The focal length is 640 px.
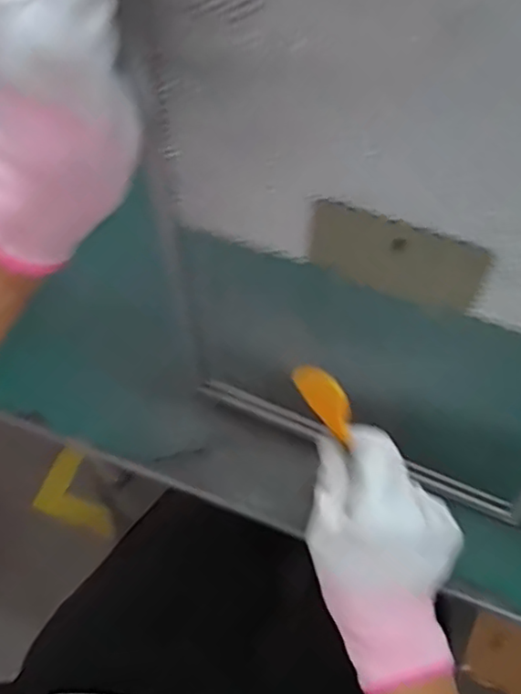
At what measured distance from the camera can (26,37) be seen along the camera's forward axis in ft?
0.78

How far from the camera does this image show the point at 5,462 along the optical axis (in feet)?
3.93

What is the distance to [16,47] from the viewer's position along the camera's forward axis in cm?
23.8

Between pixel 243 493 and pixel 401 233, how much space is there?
0.25 metres

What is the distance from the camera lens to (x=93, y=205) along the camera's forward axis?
28.7 centimetres

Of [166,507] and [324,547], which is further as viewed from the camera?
[166,507]

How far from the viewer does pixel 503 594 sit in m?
0.45

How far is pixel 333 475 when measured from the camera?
364 millimetres

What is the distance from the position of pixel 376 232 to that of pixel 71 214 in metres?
0.13

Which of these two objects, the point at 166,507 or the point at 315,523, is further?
the point at 166,507

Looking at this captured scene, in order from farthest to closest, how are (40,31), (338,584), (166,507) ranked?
(166,507) → (338,584) → (40,31)

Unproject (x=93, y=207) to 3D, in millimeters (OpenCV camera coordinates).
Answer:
(-71, -59, 288)

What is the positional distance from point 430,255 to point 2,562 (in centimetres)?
109.4

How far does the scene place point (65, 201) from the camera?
273mm

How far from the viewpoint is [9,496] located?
118.4 centimetres

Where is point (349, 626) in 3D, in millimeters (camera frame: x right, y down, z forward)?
(52, 162, 360)

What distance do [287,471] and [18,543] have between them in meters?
0.86

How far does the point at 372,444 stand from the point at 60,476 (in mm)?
964

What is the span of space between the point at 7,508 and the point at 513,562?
38.30 inches

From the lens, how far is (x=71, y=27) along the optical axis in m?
0.23

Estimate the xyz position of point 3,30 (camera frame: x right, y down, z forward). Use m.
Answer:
(-0.088, -0.108, 0.239)

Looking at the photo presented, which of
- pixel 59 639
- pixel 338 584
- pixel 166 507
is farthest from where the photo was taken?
pixel 166 507
